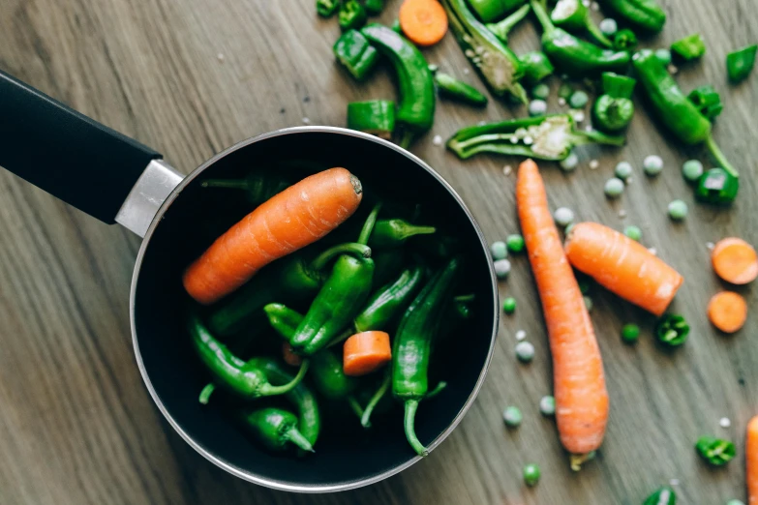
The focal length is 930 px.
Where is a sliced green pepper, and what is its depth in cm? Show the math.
Position in the image: (355, 53)
Endpoints: (342, 34), (369, 73)
Apparent span = sqrt((369 - 342)**2 + (73 - 34)**2) = 47 px
True span ~ 2.5 cm
Distance from the camera = focal length * true span / apparent span = 930 * 2.5 / 47 = 49.5 cm
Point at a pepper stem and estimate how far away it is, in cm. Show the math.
Position in the image: (338, 252)
Endpoints: (311, 262), (369, 247)
Apparent span = sqrt((369 - 311)**2 + (262 - 247)**2) = 60 px
True span ~ 3.0 cm
Distance from the camera = focal length * true span / apparent span = 930 * 3.0 / 60 = 46.5 cm
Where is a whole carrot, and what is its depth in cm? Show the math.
Position in the image: (562, 322)
Endpoints: (528, 160), (591, 450)
Apparent span = sqrt((591 - 528)**2 + (450 - 160)**2) = 297 px
True span ~ 16.0 cm
Distance from the camera = focal length * true span / apparent span = 930 * 16.0 / 297 = 50.1 cm
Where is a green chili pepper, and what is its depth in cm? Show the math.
Position in the image: (419, 346)
Endpoints: (409, 443), (454, 257)
Apparent span = sqrt((454 - 409)**2 + (443 - 257)**2) = 191 px
True span ~ 9.6 cm
Distance from the camera = focal length * true span / apparent span = 930 * 9.6 / 191 = 46.7 cm
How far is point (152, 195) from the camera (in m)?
0.434
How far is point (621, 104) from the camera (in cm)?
50.2
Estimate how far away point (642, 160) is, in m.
0.516
